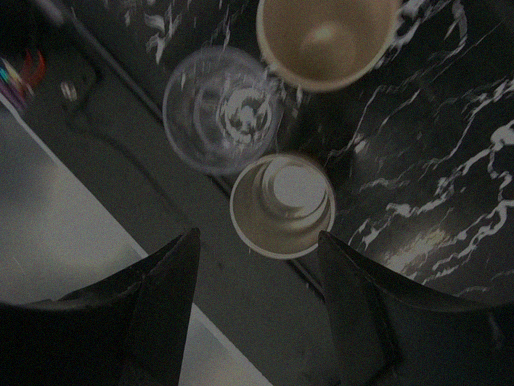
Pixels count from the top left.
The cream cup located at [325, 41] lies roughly 198 mm from the fingertips.
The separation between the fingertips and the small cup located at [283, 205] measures 155 mm.
